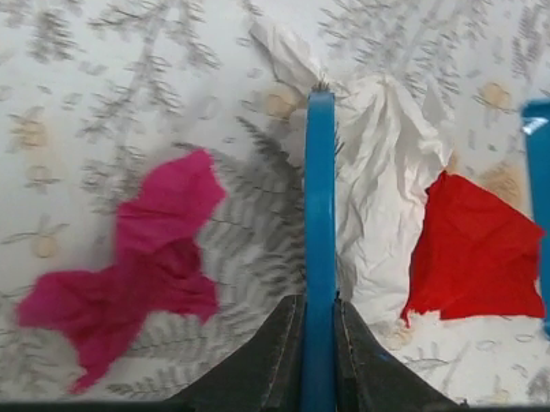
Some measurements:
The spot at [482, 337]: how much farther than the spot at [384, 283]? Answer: 1.5 in
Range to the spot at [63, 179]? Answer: 8.3 in
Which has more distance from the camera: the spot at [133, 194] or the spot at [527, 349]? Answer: the spot at [527, 349]
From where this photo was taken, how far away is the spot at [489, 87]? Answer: 10.0 in
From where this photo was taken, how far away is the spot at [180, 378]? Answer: 9.0 in
